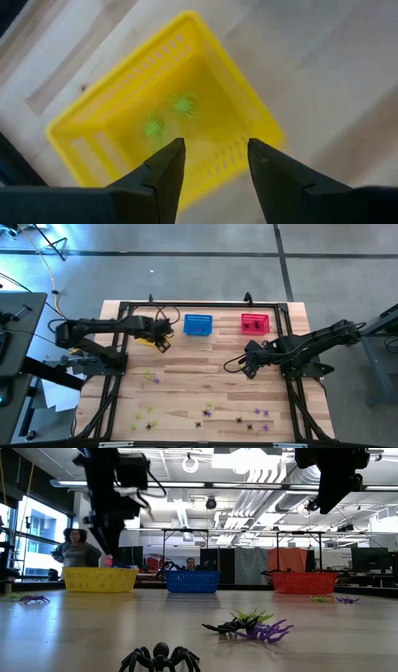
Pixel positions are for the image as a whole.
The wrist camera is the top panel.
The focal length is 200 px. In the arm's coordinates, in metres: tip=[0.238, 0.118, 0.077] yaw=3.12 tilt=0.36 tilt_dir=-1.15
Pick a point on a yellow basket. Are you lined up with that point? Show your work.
Yellow basket: pixel (125, 105)
Spot straight below the gripper: (225, 130)
Offset right in the picture ≈ -0.100 m
Offset up in the picture ≈ 0.025 m
Picture right, in the arm's axes = (cos(yaw), sin(yaw)) = (cos(3.12), sin(3.12)) = (-1.000, 0.022)
Picture up, in the arm's axes = (-sin(yaw), cos(yaw)) = (-0.022, -1.000)
Move = offset right × picture right + offset up × picture up = -0.100 × (-1.000, 0.022) + 0.025 × (-0.022, -1.000) = (0.099, -0.027) m
Target = tip + move = (0.238, 0.118) + (0.099, -0.027) = (0.337, 0.091) m
Distance to move = √(0.099² + (-0.027)²) = 0.103 m
Lined up (within 0.02 m)? 0.103 ≥ 0.02, so no
